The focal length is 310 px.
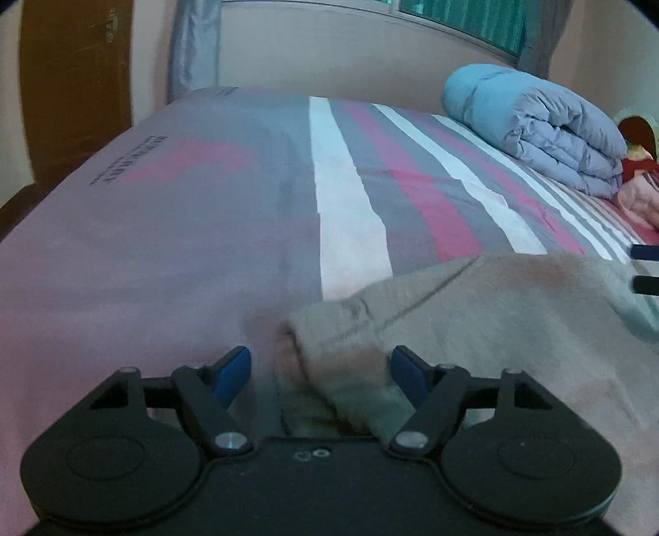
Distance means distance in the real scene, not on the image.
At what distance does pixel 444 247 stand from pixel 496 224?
113mm

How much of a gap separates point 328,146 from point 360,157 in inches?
2.21

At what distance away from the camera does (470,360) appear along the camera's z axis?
156 millimetres

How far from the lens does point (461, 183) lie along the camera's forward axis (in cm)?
39.3

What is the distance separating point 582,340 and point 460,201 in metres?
0.222

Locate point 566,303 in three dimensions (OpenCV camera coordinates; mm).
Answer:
(205, 20, 201)

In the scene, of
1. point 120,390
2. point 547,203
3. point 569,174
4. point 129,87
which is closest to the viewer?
point 120,390

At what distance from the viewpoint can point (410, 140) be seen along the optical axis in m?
0.531

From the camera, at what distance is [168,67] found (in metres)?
1.033

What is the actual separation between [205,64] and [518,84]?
1.178m

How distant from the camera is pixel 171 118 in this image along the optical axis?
50.5 centimetres

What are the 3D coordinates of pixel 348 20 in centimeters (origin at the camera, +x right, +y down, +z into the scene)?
(11.2, -119.4, 104.4)

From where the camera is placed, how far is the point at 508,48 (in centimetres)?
111.7

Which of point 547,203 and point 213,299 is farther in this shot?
point 547,203

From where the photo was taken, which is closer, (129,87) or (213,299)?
(213,299)

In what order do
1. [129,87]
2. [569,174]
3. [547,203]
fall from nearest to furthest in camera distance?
[547,203] → [569,174] → [129,87]

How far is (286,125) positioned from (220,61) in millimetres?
1016

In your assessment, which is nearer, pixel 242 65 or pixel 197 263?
pixel 197 263

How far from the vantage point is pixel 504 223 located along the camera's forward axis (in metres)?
0.317

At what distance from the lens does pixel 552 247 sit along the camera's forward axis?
0.974 ft

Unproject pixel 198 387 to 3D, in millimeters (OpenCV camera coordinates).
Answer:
(-37, 32, 83)

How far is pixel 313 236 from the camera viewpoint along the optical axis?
0.783 feet

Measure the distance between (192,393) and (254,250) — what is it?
0.486ft
